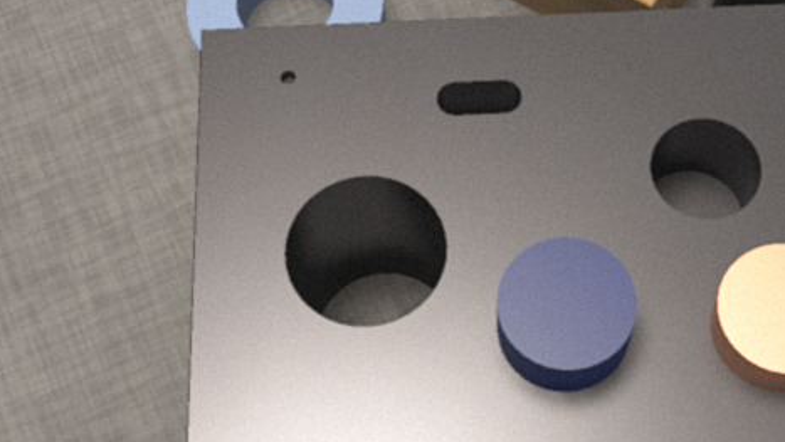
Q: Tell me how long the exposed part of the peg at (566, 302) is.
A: About 2 centimetres
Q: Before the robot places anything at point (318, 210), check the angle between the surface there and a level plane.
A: About 90°
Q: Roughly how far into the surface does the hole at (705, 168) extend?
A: About 3 centimetres
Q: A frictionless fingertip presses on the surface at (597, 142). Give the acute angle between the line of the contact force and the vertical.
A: About 0°
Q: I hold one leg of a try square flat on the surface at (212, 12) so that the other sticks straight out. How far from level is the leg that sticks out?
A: About 90°
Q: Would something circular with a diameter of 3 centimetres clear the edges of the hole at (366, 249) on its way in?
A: Yes
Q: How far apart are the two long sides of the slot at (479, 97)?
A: About 1 centimetre
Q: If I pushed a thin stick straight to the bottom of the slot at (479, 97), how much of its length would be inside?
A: About 2 centimetres
